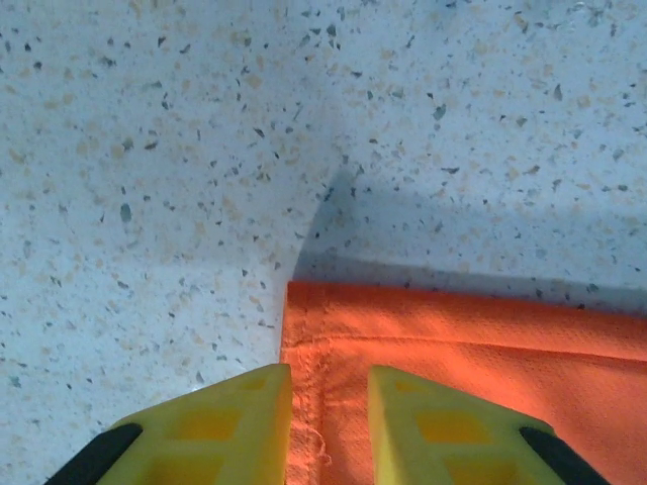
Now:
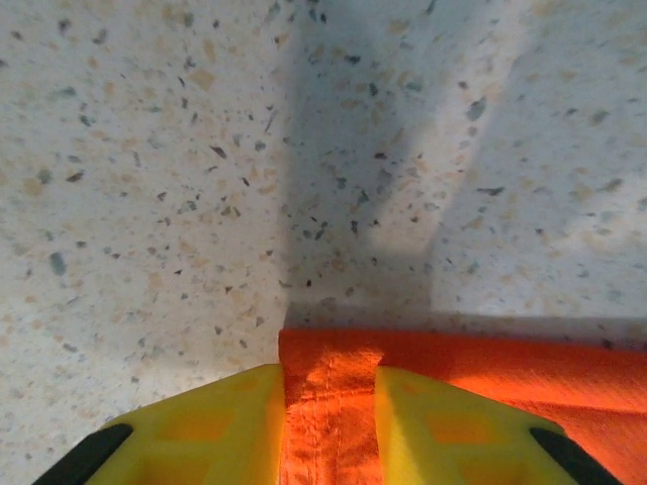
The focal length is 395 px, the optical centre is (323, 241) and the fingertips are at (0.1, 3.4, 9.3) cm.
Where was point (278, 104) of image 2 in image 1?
[304, 101]
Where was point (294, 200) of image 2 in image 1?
[311, 170]
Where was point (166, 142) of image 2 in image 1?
[221, 124]
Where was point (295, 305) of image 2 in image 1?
[306, 253]
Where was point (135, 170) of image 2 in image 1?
[197, 143]
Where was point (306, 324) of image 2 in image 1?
[313, 271]
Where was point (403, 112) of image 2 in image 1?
[390, 111]
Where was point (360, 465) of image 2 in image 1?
[343, 399]
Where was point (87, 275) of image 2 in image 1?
[147, 223]
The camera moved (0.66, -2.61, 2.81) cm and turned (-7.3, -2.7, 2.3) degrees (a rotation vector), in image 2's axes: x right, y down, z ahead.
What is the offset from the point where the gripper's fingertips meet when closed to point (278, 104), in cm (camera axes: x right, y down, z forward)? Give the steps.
In image 1: (304, 101)
Lens distortion: small
With the camera's turn undone = (304, 101) rotated by (7.3, 2.7, -2.3) degrees = (315, 42)
Disparity in y = 42 - 104 = -62 px
Pixels from centre = 42 - 241 = -199 px
Depth = (focal length × move down - pixels from centre × move ahead) / disparity = (395 × (-2.61) - (-199) × 2.81) / (-62) = (-1030.95 - (-559.19)) / (-62) = -471.76 / (-62) = 7.6 cm
Right of the camera = (x - centre x) × depth / focal length = (278 - 323) × 7.6 / 395 = -0.9 cm
Down from the camera = (y - centre y) × depth / focal length = (104 - 241) × 7.6 / 395 = -2.6 cm
From the fingertips = (right, down, depth) - fingertips = (-0.9, -2.6, 7.6) - (0.1, 3.4, 9.3) = (-1.0, -6.0, -1.7) cm
If I closed now, would that point be between the fingertips? no
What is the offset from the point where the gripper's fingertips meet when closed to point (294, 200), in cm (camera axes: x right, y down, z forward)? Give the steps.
In image 1: (311, 170)
Lens distortion: small
With the camera's turn undone = (311, 170) rotated by (7.3, 2.7, -2.3) degrees = (326, 117)
Disparity in y = 117 - 200 = -83 px
Pixels from centre = 117 - 241 = -124 px
Depth = (focal length × move down - pixels from centre × move ahead) / disparity = (395 × (-2.61) - (-124) × 2.81) / (-83) = (-1030.95 - (-348.44)) / (-83) = -682.51 / (-83) = 8.2 cm
Right of the camera = (x - centre x) × depth / focal length = (294 - 323) × 8.2 / 395 = -0.6 cm
Down from the camera = (y - centre y) × depth / focal length = (200 - 241) × 8.2 / 395 = -0.9 cm
From the fingertips = (right, down, depth) - fingertips = (-0.6, -0.9, 8.2) - (0.1, 3.4, 9.3) = (-0.7, -4.3, -1.1) cm
If I closed now, would that point be between the fingertips? no
